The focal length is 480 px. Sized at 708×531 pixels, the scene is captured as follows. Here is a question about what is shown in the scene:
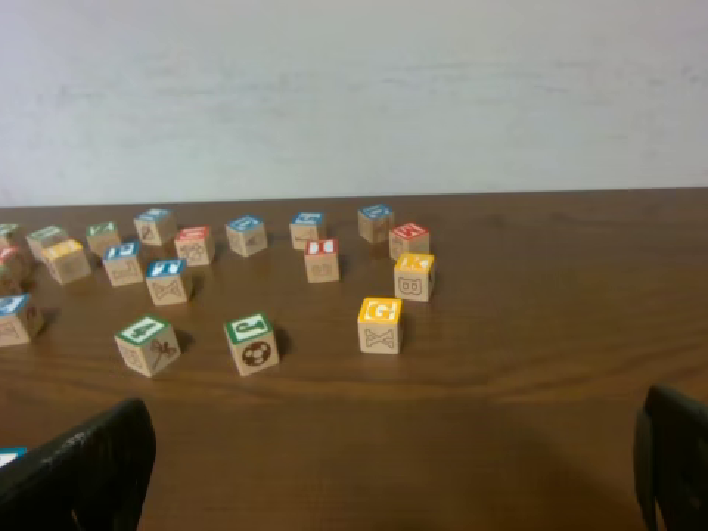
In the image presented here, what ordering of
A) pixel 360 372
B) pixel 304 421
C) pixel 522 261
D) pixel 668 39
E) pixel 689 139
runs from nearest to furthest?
1. pixel 304 421
2. pixel 360 372
3. pixel 522 261
4. pixel 668 39
5. pixel 689 139

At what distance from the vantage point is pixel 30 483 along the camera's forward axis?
6.8 centimetres

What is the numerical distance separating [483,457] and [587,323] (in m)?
0.161

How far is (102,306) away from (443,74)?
0.435 metres

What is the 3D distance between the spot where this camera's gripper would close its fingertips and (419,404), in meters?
0.232

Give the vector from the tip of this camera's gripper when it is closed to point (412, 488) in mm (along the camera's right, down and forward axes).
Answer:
(26, 90, 170)

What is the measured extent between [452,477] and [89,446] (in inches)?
9.13

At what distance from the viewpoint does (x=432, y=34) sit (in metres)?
0.531

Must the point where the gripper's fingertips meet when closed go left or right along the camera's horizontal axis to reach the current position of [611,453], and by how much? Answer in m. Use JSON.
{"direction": "right", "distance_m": 0.144}

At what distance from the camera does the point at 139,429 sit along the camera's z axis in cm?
9.0

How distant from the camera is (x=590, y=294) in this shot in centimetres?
40.4

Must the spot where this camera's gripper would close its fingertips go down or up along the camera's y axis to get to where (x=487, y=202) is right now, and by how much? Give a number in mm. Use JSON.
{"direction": "up", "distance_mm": 113}

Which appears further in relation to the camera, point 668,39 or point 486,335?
point 668,39

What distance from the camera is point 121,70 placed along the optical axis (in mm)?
581

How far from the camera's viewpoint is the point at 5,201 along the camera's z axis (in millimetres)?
687

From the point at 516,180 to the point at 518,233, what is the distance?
0.414 feet

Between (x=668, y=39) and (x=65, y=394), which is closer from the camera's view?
(x=65, y=394)

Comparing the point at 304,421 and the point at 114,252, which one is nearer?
the point at 304,421

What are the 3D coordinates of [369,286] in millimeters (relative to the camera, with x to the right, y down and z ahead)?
(15, 20, 443)

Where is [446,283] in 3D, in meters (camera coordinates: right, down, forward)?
(0.085, 0.017, 0.436)

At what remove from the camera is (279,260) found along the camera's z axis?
49.8cm

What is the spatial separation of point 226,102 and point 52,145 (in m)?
0.242

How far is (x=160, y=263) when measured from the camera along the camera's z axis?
44.8 cm

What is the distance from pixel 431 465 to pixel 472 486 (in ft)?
0.085

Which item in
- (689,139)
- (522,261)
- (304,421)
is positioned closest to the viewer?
(304,421)

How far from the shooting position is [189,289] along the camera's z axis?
0.454m

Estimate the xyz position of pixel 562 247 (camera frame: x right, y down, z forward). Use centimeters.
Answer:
(21.6, -1.9, 47.9)
